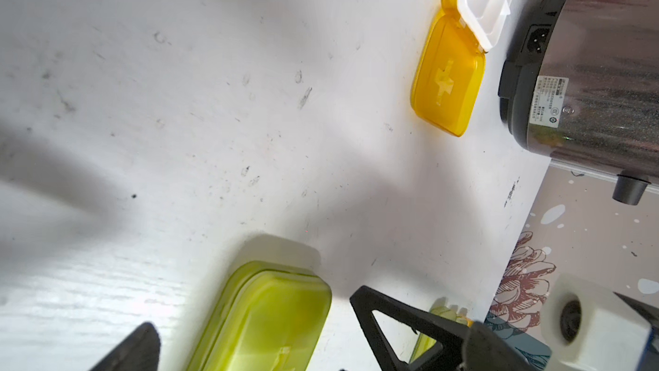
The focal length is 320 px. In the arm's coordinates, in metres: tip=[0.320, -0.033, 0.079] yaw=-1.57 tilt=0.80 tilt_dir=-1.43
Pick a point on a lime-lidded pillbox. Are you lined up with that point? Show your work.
Lime-lidded pillbox: at (257, 344)
Spot straight below the gripper: (203, 241)
Error right in the picture ≈ 0.011 m
Error up in the picture ≈ -0.051 m
Picture right, in the arm's axes = (cos(yaw), sin(yaw)) = (cos(-1.57), sin(-1.57)) = (0.001, -1.000)
Picture up, in the arm's axes = (-sin(yaw), cos(yaw)) = (1.000, 0.001)
Move = error right × picture right + error up × picture up = 0.011 × (0.001, -1.000) + (-0.051) × (1.000, 0.001) = (-0.051, -0.011) m
Target = tip + move = (0.320, -0.033) + (-0.051, -0.011) = (0.269, -0.044) m
Length of the move = √((-0.051)² + (-0.011)²) = 0.052 m
Lined up (within 0.02 m)? 0.052 ≥ 0.02, so no
